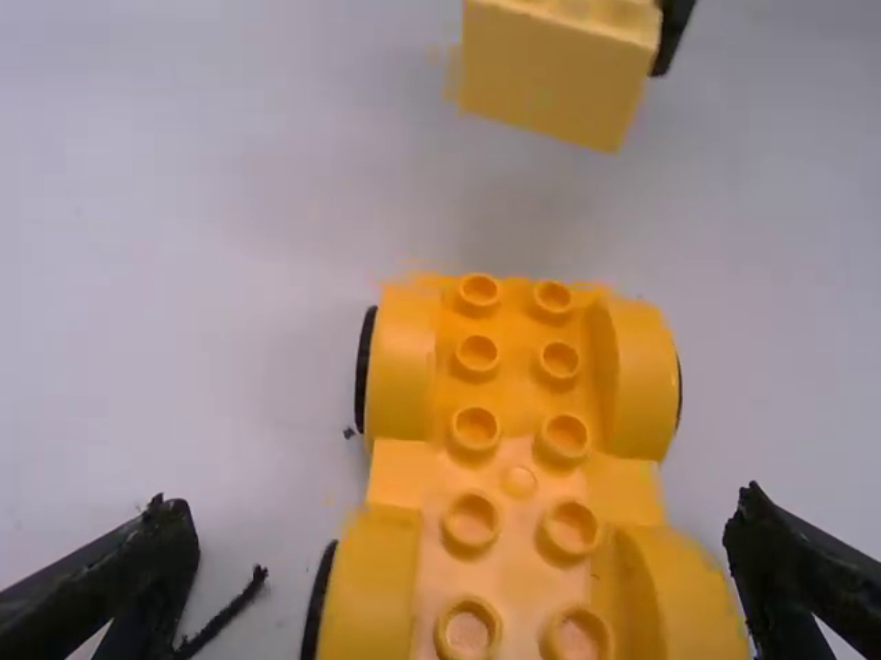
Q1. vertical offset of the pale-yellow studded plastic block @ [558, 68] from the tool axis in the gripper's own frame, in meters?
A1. up: 0.07 m

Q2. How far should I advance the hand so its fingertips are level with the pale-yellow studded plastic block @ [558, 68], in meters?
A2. 0.03 m

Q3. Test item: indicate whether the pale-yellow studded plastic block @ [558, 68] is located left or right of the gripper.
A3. right

